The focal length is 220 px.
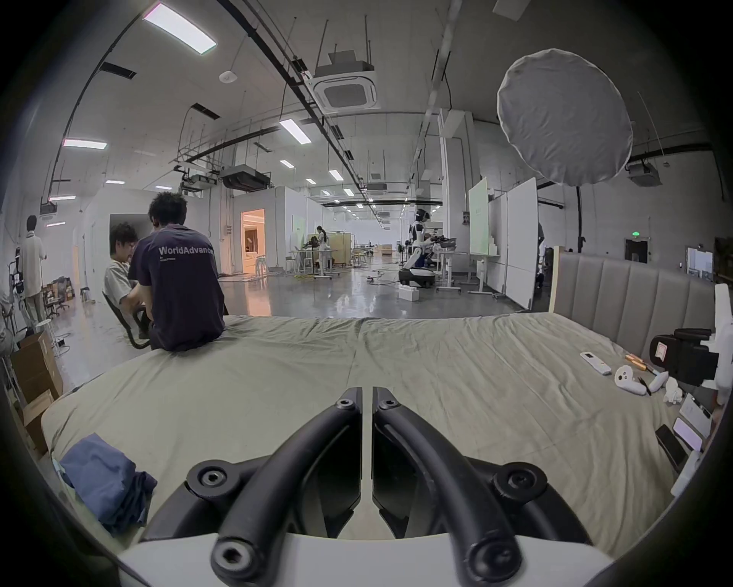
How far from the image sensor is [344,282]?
495.0 centimetres

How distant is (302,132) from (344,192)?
354.1 centimetres

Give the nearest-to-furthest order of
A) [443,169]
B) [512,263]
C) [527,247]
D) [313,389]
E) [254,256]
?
[313,389] < [527,247] < [512,263] < [443,169] < [254,256]

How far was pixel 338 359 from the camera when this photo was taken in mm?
640

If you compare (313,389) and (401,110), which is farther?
(401,110)

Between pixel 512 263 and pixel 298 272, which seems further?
pixel 298 272

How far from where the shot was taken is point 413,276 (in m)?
4.065

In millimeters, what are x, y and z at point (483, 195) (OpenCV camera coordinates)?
(2182, -1850, 3441)

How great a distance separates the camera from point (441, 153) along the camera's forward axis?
217.67 inches

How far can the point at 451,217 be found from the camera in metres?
5.307

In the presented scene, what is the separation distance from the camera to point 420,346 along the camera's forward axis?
71.7cm

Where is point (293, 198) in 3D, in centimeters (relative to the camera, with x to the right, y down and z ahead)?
(-249.4, -326.4, 668.3)

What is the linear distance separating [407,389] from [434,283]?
12.788 ft

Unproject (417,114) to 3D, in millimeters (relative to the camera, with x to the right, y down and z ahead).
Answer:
(1468, -5215, 4782)

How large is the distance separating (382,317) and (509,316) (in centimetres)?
175.8

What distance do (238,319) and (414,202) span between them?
684.5cm

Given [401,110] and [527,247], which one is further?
[401,110]

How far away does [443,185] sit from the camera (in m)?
5.534

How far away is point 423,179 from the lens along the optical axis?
6.545 metres

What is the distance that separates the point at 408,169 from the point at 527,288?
6368mm

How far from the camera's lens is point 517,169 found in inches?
210.06

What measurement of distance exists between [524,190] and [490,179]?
4287 millimetres

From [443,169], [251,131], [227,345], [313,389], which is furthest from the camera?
[443,169]
